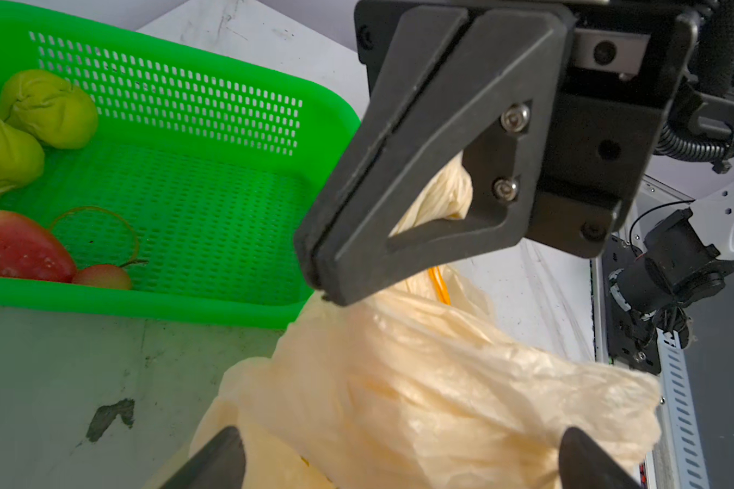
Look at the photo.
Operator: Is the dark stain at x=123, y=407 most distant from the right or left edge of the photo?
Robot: Right
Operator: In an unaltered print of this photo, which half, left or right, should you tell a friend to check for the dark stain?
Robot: Left
